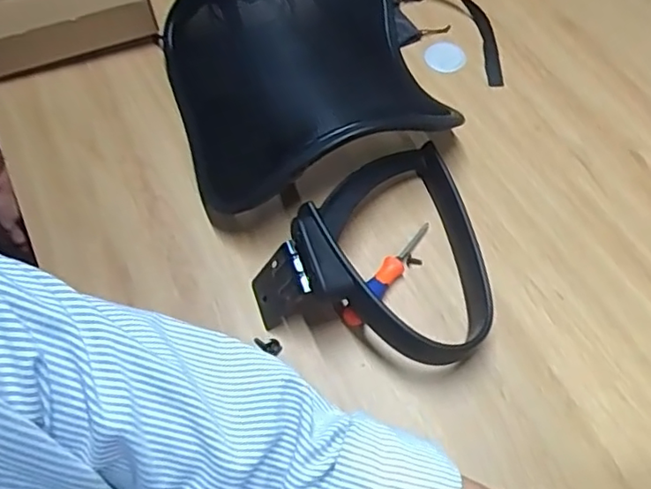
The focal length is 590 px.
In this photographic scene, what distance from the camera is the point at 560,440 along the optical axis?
68.9cm

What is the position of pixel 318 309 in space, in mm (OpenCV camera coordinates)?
(-9, 83, 759)

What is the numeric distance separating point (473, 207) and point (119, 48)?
0.661 m

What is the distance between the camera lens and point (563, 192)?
877 millimetres

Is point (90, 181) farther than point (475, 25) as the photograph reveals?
No

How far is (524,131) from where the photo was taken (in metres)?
0.927

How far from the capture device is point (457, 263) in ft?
2.536

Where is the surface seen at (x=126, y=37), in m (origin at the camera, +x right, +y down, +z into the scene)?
(-0.332, -0.345, 0.984)

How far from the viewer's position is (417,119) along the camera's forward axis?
0.769m

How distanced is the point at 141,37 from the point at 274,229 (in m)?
0.438

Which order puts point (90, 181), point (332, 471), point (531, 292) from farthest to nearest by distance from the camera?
point (90, 181) → point (531, 292) → point (332, 471)

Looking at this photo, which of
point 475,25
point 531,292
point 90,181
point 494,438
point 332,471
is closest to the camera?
point 332,471

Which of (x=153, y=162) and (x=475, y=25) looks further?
(x=475, y=25)

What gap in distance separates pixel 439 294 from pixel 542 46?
51.0 cm

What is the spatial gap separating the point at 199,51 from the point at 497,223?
59.5 centimetres

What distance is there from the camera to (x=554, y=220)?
854mm

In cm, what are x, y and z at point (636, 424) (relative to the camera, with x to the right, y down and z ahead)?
(36.9, 21.3, 69.9)

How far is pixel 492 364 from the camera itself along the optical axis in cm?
72.4

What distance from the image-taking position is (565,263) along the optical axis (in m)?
0.809

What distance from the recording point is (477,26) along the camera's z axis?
3.403 feet

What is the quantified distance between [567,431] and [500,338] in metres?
0.129

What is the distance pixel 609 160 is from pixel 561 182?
8.5 cm
